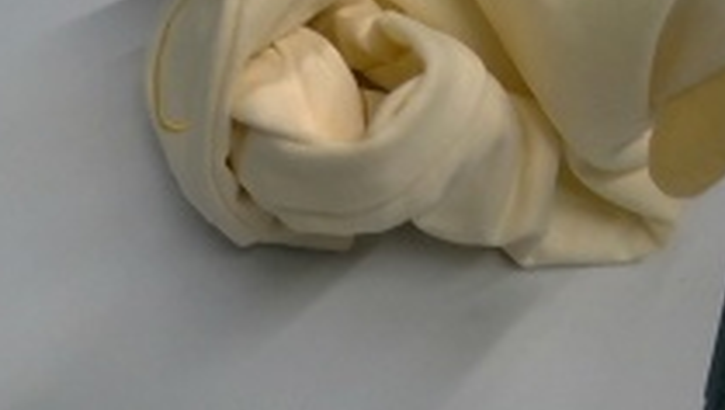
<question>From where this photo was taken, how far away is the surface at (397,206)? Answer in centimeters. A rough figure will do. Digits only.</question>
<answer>18</answer>
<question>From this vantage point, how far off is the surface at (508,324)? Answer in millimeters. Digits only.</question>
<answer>228</answer>
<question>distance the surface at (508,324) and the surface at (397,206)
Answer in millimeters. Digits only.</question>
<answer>71</answer>
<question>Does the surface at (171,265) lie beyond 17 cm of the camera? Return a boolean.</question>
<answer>true</answer>
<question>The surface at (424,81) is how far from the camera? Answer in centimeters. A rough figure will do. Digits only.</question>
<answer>17</answer>
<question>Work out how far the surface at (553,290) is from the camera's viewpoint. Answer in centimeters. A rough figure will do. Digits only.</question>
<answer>24</answer>
